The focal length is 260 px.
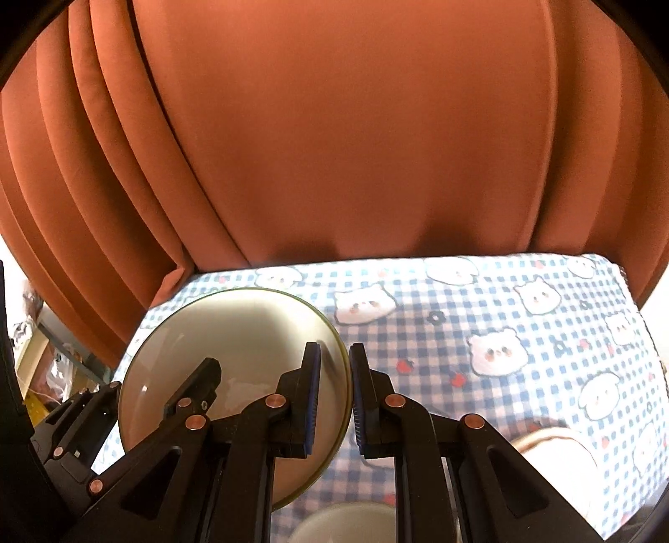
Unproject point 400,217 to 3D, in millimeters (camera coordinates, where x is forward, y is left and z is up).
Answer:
(420, -117, 119)

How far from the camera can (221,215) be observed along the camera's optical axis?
1.431ft

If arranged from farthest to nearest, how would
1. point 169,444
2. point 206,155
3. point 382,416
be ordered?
point 206,155 > point 382,416 > point 169,444

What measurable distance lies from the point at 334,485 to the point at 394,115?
1.563 ft

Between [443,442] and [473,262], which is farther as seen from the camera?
[473,262]

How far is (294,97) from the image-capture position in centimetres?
27.8

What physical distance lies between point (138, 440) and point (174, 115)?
42.3 centimetres

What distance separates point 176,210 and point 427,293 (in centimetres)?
47.6

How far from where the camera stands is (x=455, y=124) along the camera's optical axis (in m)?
0.280

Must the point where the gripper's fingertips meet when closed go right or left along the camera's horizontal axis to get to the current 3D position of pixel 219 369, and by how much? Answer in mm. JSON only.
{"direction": "left", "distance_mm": 66}

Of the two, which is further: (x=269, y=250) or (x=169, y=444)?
(x=269, y=250)

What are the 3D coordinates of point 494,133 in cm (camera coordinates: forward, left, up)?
(27.3, -23.9, 22.7)

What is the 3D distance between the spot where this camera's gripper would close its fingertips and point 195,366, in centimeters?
8.2

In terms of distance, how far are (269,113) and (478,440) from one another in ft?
1.304

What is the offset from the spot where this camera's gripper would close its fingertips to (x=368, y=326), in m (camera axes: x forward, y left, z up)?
(0.264, -0.055, -0.025)

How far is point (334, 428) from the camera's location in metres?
0.090

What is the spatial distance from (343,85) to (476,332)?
40.3 cm

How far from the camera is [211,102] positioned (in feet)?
0.900

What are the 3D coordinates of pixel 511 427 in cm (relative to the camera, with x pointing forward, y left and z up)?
(23.6, -23.0, -18.2)

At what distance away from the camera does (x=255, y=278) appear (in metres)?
0.513

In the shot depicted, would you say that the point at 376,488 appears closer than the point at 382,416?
No

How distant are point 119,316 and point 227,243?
0.511 m

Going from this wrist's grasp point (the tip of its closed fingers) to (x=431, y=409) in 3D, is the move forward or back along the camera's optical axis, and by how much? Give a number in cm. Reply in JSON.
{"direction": "forward", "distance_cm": 15.4}

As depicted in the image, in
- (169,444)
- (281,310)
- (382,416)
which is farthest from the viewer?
(281,310)

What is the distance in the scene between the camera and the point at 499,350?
31.7 cm

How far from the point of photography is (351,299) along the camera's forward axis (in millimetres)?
435

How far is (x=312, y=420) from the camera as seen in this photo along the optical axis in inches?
2.90
